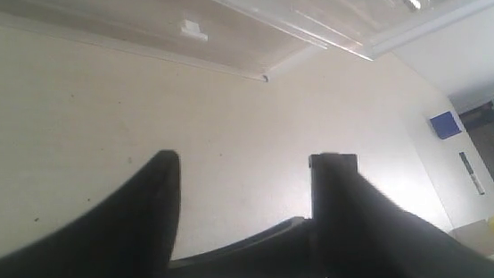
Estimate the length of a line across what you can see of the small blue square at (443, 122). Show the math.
Actual size ≈ 6.8 cm
Edges: (439, 114), (450, 136)
Size in pixels = sqrt((450 - 439)^2 + (136 - 114)^2) = 25 px
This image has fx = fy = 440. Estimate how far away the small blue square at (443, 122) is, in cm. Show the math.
Distance = focal length * actual size / size in pixels = 440 * 6.8 / 25 = 119.7 cm
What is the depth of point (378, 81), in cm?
93.8
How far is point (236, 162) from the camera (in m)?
0.35
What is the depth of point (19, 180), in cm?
20.1
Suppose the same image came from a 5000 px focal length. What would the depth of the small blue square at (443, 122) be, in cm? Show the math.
Distance = focal length * actual size / size in pixels = 5000 * 6.8 / 25 = 1360.0 cm
